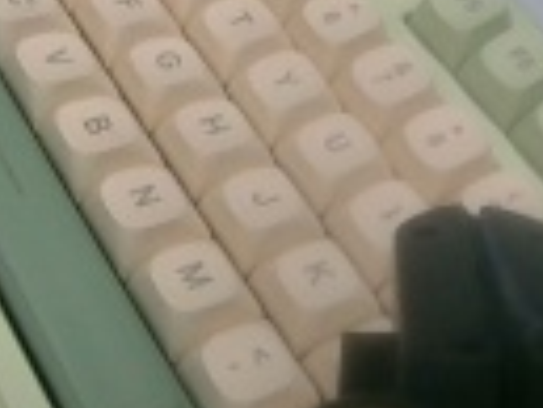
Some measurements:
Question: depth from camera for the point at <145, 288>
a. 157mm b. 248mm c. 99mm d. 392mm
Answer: a.

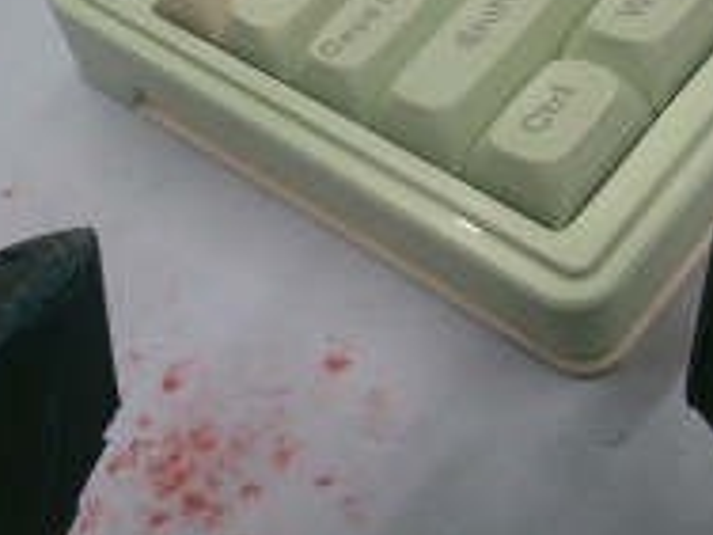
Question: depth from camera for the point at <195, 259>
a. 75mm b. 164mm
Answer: b.

